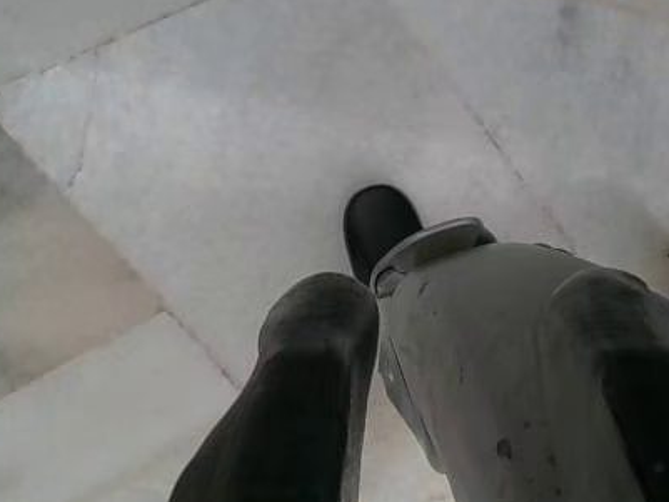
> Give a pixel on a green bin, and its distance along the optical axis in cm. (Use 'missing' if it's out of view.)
missing
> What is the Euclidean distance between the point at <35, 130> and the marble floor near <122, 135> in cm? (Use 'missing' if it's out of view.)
7.0
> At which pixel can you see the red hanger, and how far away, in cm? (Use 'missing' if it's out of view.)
missing
